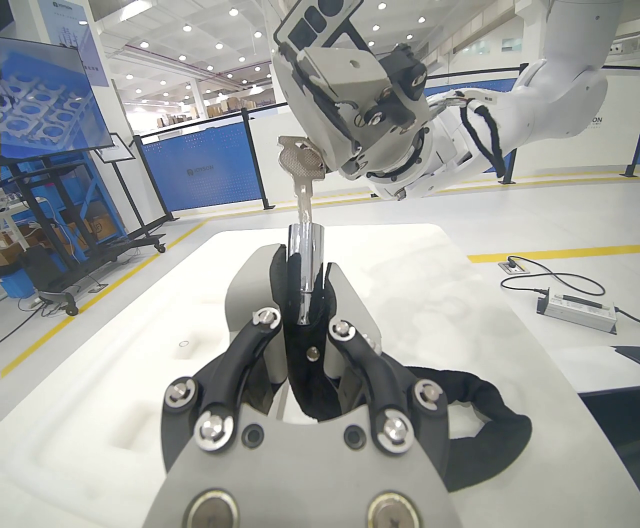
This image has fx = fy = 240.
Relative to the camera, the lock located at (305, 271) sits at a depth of 12 centimetres.
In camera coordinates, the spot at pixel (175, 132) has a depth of 299 centimetres.
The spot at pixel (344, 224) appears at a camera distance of 230 centimetres.
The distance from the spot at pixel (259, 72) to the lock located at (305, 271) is 637 centimetres.
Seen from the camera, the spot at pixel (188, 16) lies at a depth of 333 centimetres.
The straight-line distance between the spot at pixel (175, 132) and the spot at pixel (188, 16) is 213 centimetres.
